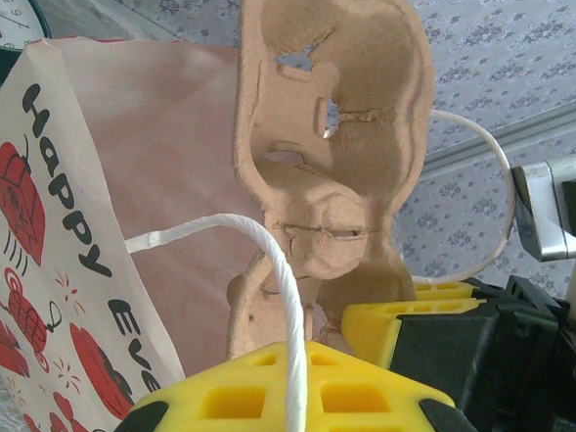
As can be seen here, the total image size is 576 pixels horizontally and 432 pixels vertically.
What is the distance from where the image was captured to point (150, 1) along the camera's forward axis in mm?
482

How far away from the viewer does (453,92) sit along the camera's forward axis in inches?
27.01

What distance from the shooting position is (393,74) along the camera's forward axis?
166 mm

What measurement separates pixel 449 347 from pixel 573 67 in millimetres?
700

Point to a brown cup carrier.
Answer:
[331,138]

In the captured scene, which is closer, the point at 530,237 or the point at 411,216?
the point at 530,237

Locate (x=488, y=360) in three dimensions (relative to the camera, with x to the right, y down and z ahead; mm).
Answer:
(80, 58, 152)

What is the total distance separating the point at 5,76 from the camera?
1.086 ft

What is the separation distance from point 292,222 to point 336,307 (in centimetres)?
7.5

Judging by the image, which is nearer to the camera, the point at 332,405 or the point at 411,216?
the point at 332,405

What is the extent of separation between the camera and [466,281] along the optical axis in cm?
20.1

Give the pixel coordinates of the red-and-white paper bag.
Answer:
(60,274)

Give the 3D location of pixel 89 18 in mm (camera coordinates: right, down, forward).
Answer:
(-223, -222, 426)

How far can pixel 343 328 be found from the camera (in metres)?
0.190

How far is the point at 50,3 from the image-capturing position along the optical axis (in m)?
0.396

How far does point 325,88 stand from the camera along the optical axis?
0.177 meters

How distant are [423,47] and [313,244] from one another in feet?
0.309

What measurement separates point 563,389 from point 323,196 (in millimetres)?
109
